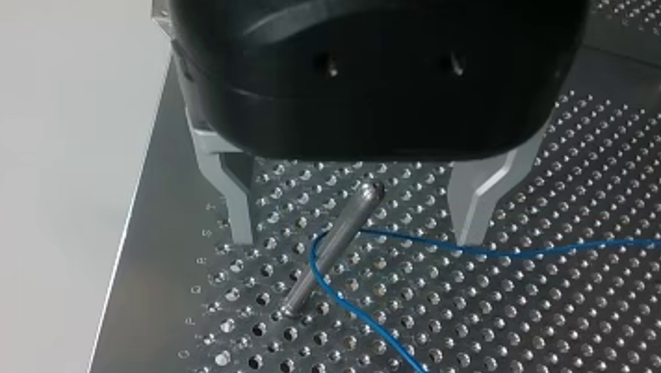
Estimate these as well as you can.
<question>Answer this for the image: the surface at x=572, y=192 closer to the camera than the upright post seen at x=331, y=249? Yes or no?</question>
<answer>no</answer>
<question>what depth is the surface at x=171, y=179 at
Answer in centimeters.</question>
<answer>It's about 38.4 cm away.</answer>
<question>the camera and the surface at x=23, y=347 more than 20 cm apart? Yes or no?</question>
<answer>yes</answer>
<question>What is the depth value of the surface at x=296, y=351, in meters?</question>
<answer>0.352 m, roughly.</answer>
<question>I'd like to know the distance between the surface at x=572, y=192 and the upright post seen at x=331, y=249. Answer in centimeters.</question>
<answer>Close to 29.3 cm.</answer>
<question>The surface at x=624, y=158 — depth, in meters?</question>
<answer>Roughly 0.524 m.</answer>
